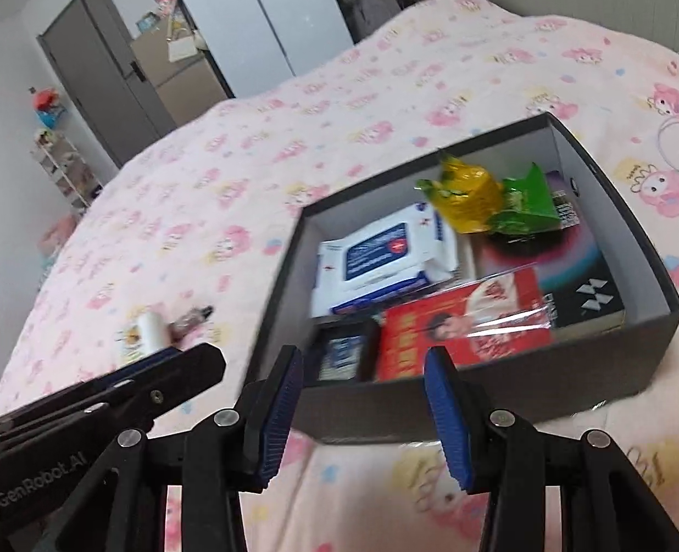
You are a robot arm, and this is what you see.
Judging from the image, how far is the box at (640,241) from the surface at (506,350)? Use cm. roughly 11.9 cm
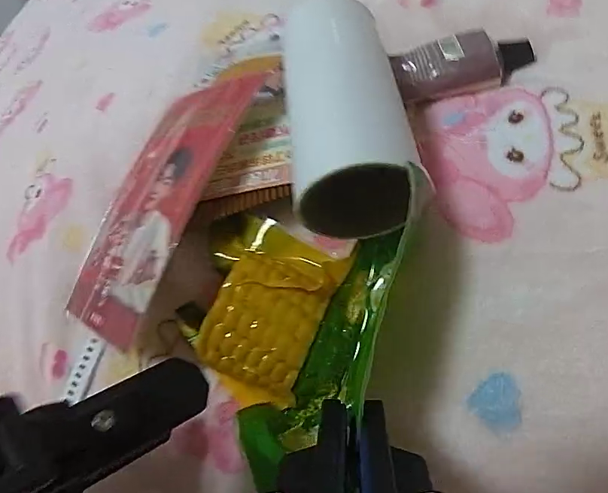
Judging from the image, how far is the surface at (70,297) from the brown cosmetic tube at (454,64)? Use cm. roughly 22.4 cm
